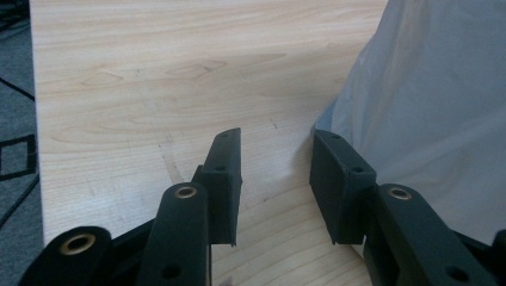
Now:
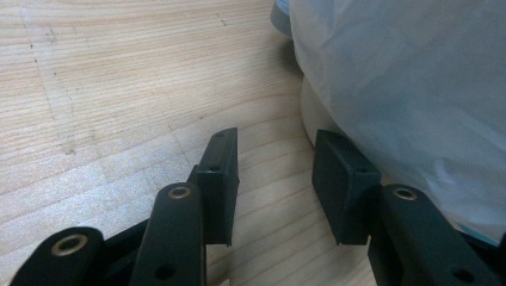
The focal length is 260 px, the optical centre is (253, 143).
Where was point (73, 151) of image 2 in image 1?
hidden
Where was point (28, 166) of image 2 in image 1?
hidden
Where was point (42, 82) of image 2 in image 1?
[168, 172]
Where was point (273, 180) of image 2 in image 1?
[310, 246]
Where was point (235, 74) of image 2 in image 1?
[284, 167]
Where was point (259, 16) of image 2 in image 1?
[298, 120]
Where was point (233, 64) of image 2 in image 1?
[282, 160]
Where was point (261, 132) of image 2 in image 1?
[302, 212]
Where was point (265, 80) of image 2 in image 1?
[303, 172]
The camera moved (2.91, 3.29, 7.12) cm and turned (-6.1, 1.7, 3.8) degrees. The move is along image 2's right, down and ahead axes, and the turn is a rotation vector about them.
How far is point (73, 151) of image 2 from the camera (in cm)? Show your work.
In image 1: hidden, so can't triangulate
Estimated depth ≈ 10.4 cm
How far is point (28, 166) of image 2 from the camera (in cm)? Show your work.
In image 1: hidden, so can't triangulate
Estimated depth ≈ 9.9 cm
